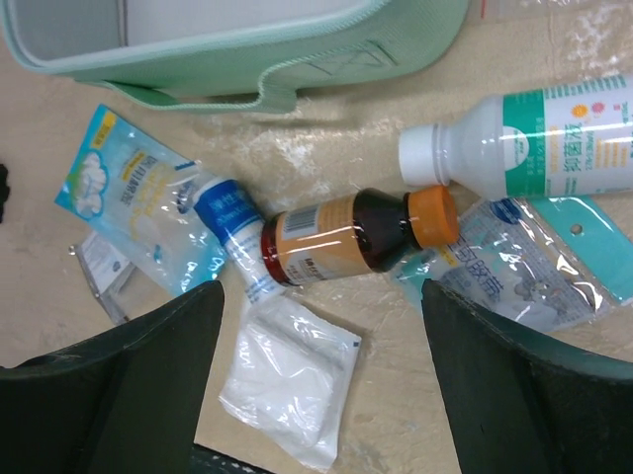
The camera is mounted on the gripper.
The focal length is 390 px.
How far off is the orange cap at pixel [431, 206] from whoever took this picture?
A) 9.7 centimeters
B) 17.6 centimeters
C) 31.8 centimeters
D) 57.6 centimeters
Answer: B)
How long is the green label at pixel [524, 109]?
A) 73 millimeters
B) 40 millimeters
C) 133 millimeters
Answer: B)
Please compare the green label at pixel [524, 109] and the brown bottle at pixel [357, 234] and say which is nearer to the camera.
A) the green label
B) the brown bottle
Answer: A)
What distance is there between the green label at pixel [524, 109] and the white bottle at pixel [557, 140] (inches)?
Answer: 0.7 inches.
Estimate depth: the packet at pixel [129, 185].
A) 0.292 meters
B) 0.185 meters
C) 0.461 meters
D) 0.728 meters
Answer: A)
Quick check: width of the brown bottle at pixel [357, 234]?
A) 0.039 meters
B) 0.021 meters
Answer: A)
